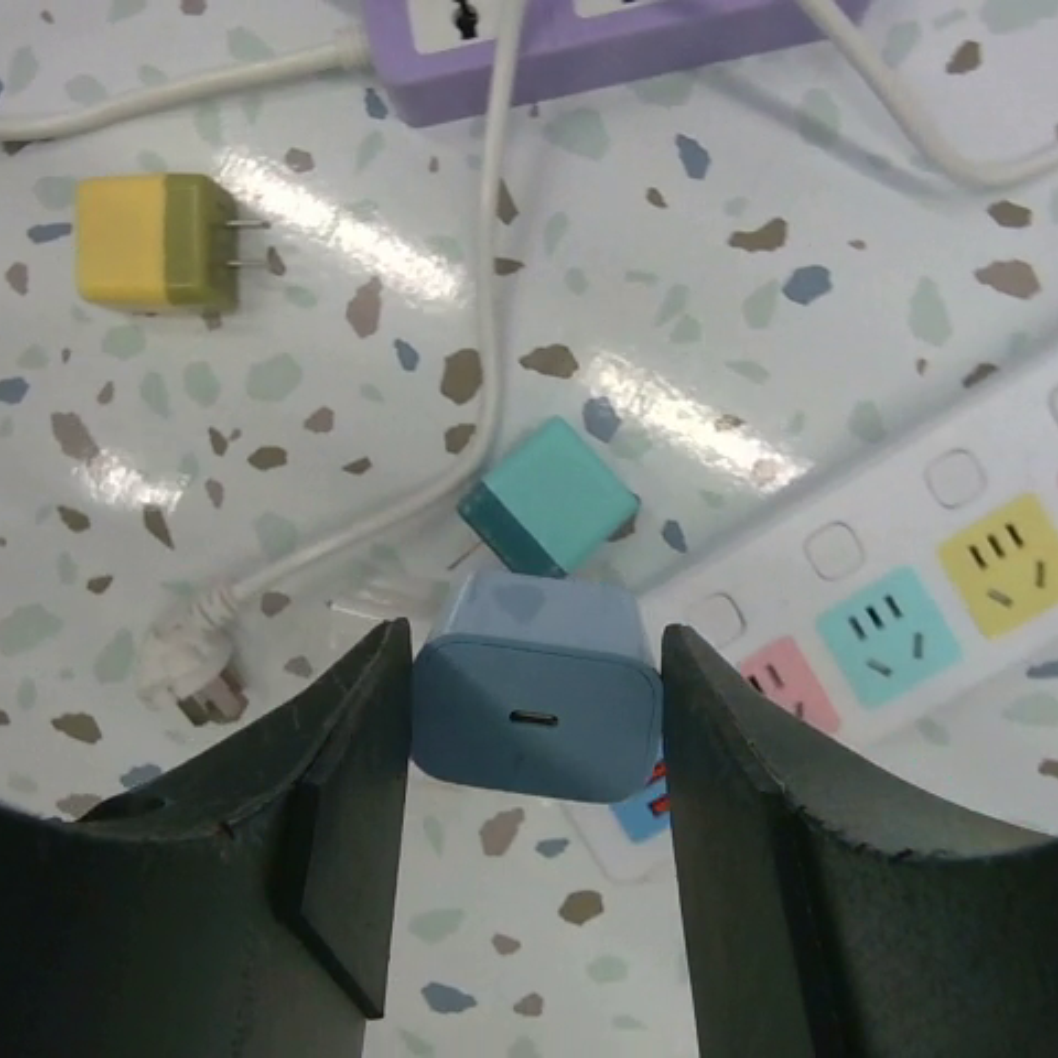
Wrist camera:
Which side of the frame, right or left, would you cut away to lose the yellow plug @ (x=155, y=239) while keeping the purple strip @ (x=552, y=45)?
[a] right
[b] left
b
If a tape measure were stretched from the blue plug @ (x=534, y=717) to the yellow plug @ (x=155, y=239), which way would it unroll in the image, right or left?
[a] left
[b] right
a
If a scanner moves across this frame right to left, which of the blue plug @ (x=534, y=717) or the white power strip @ (x=959, y=481) gets scanned earlier?
[a] the white power strip
[b] the blue plug
a
If you tore the picture into two strips with a vertical tear separating the teal cube @ (x=552, y=497) from the white power strip @ (x=959, y=481), which strip would the white power strip @ (x=959, y=481) be on, the right or left strip?
[a] left
[b] right
b
